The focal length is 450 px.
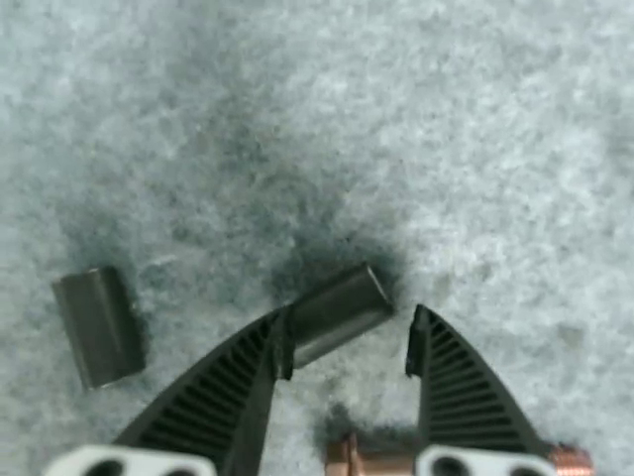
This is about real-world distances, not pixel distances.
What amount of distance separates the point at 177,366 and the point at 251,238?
0.148 feet

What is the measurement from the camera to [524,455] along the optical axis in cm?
7.3

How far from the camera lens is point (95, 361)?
0.126 m

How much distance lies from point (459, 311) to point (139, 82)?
0.387ft

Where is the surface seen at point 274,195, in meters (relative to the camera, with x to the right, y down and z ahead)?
(-0.016, -0.013, 0.133)

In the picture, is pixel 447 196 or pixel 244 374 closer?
pixel 244 374

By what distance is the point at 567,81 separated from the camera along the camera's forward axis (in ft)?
0.412

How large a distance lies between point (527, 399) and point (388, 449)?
1.65 inches

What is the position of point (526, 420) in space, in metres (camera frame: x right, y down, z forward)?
(0.036, 0.033, 0.081)

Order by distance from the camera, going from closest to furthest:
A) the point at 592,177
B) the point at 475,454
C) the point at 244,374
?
1. the point at 475,454
2. the point at 244,374
3. the point at 592,177

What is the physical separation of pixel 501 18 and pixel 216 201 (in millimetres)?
98

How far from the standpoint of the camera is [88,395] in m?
0.140

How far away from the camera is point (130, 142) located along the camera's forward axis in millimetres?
138

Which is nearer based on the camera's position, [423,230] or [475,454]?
[475,454]

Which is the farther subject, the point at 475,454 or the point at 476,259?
the point at 476,259

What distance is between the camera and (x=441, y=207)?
12.8cm

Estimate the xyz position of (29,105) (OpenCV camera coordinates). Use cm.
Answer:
(-9.5, -4.2, 14.2)

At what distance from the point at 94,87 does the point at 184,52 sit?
3.1cm

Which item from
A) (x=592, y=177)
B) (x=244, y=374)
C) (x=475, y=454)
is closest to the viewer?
(x=475, y=454)

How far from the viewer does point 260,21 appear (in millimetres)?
134

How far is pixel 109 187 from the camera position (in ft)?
0.455

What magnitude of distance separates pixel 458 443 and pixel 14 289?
0.139 metres

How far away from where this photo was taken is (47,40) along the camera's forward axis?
141 mm
